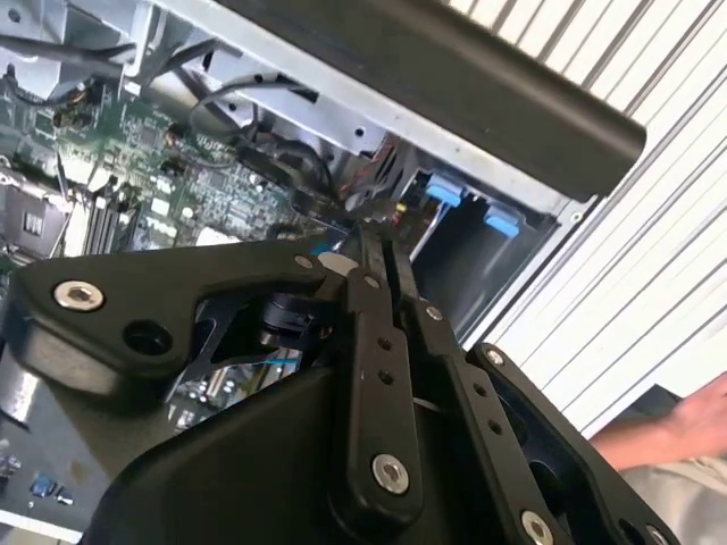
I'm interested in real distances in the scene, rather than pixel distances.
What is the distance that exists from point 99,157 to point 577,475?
15.22 inches

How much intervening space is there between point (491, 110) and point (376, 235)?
0.231 ft

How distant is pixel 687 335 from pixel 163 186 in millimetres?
491

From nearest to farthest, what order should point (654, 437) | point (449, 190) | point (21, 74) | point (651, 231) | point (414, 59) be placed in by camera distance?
point (414, 59), point (449, 190), point (21, 74), point (651, 231), point (654, 437)

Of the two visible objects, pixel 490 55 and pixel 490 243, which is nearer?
pixel 490 55

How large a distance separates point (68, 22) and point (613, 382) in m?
0.528

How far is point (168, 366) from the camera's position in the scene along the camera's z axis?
2.68 inches

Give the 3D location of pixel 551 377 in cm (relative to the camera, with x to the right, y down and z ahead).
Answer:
(19.4, 10.9, 45.7)

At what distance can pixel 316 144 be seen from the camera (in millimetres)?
346

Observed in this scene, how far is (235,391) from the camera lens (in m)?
0.462

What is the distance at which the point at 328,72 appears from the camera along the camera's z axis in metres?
0.173

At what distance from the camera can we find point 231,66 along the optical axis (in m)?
0.239

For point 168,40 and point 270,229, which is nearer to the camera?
point 168,40

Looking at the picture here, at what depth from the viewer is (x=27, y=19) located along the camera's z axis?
22.8cm

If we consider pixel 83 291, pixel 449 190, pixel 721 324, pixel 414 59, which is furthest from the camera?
pixel 721 324

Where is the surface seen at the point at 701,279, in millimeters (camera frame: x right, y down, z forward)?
(298, 8, 390)

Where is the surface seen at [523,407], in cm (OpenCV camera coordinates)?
(3.8, 3.2, 10.5)

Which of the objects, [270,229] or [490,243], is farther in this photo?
[270,229]

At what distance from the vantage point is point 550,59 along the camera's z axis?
30.7cm

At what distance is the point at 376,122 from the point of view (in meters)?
0.181

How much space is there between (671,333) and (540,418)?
16.13 inches

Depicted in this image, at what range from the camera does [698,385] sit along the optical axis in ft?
1.909

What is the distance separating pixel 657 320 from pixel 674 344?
0.126ft
